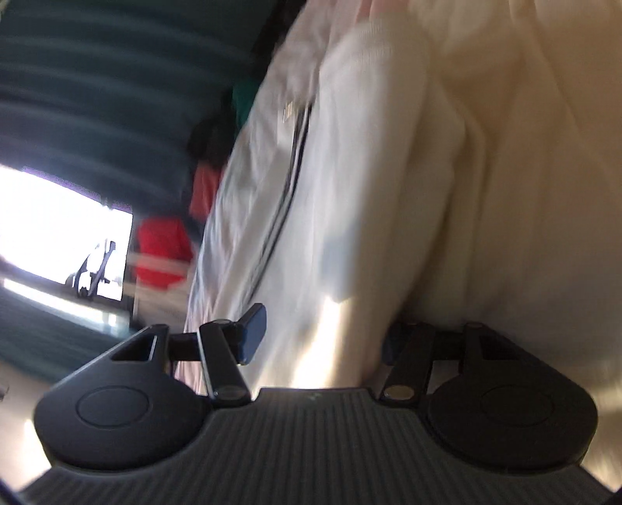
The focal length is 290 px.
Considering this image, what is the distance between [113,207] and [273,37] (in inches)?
41.81

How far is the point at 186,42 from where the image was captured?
0.923 m

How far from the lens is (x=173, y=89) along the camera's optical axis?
39.78 inches

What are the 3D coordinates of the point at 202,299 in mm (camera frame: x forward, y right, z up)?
(393, -166, -82)

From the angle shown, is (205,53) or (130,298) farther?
(130,298)

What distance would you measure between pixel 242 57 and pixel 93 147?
0.782 m

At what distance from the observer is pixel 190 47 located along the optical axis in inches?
37.06

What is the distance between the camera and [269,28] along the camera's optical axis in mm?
1006

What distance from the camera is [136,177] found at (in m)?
1.099

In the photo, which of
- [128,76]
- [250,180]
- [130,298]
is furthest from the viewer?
[130,298]

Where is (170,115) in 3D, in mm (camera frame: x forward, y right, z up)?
(1059, -637, 561)

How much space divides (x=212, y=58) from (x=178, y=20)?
26.4cm

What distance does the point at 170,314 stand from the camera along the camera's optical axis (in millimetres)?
1508

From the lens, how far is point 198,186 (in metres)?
1.104

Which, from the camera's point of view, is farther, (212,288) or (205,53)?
(205,53)

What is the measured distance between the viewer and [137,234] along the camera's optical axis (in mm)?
1017

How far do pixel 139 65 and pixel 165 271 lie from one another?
913 mm

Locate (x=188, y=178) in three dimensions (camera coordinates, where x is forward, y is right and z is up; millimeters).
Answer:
(1183, -572, 293)

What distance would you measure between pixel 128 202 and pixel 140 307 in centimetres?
66.6

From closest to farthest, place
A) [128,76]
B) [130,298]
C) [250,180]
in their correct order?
[250,180] < [128,76] < [130,298]

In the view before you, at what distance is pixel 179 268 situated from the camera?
1106mm

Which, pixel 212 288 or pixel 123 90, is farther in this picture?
pixel 123 90

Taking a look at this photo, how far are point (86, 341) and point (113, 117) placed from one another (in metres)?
1.293
